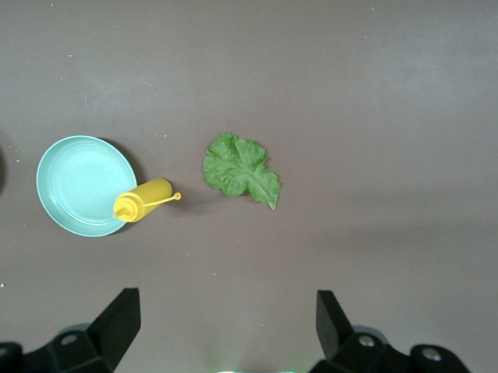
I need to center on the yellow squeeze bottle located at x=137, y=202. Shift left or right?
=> Left, judging by the image.
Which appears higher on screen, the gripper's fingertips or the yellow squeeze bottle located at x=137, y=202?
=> The yellow squeeze bottle located at x=137, y=202 is higher in the frame.
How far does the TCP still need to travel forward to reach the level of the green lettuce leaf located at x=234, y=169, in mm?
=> 408 millimeters more.
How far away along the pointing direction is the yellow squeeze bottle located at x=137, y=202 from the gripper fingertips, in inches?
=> Around 11.2 inches to go.
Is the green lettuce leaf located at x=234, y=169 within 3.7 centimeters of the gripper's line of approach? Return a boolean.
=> False
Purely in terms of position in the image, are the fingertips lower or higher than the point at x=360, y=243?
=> The fingertips are lower in the image.
